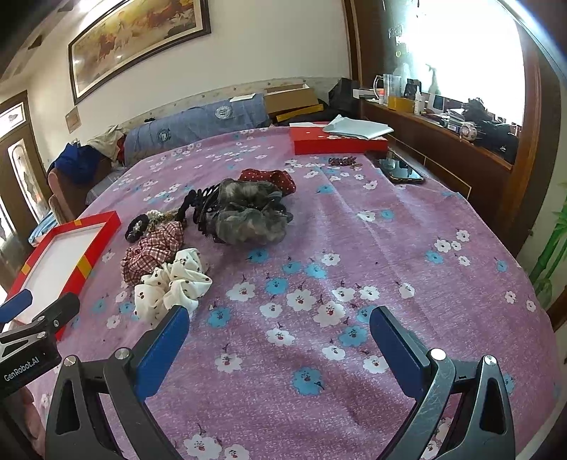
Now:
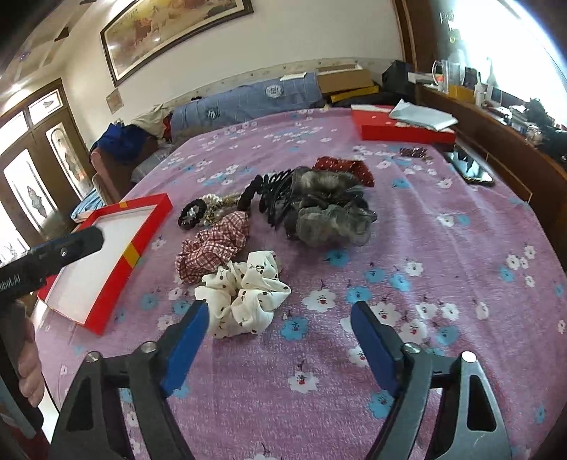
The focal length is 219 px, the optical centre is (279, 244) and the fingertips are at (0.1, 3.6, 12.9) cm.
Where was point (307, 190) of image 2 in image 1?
[230, 199]
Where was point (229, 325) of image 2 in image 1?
[163, 316]
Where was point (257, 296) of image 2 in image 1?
[180, 284]
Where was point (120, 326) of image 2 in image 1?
[75, 330]
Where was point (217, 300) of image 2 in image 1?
[152, 294]
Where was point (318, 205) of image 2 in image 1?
[237, 210]
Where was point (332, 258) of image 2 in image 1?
[254, 256]
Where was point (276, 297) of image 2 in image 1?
[198, 286]
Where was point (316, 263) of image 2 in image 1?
[240, 261]
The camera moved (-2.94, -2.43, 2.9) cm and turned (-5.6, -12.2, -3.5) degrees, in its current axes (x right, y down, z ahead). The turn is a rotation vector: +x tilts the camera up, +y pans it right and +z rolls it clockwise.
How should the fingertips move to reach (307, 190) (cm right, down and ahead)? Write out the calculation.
In image 1: (230, 199)
Lens distortion: too large to triangulate
Depth by eye ~ 22.2 cm
Right of the camera = (x - centre x) * depth / focal length = (307 - 279) * 22.2 / 219 = 2.8 cm
Down from the camera = (y - centre y) * depth / focal length = (190 - 244) * 22.2 / 219 = -5.5 cm
Offset = (right, down, depth) - fingertips = (2.8, -5.5, 22.2) - (0.1, 3.6, 12.9) = (2.7, -9.1, 9.3) cm
Between the fingers? no
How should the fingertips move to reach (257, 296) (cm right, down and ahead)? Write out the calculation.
In image 1: (180, 284)
Lens distortion: small
Corrected for the turn = (180, 284) rotated by (5.6, 12.2, 3.5) degrees = (231, 256)
Parallax in y = 256 - 296 = -40 px
Pixels from centre = 256 - 244 = 12 px
Depth = (focal length * move down - pixels from centre * move ahead) / parallax = (219 * (-2.43) - 12 * 2.9) / (-40) = (-532.17 - 34.8) / (-40) = -566.97 / (-40) = 14.2 cm
Right of the camera = (x - centre x) * depth / focal length = (257 - 279) * 14.2 / 219 = -1.4 cm
Down from the camera = (y - centre y) * depth / focal length = (296 - 244) * 14.2 / 219 = 3.4 cm
Offset = (right, down, depth) - fingertips = (-1.4, 3.4, 14.2) - (0.1, 3.6, 12.9) = (-1.5, -0.2, 1.3) cm
Between the fingers? maybe
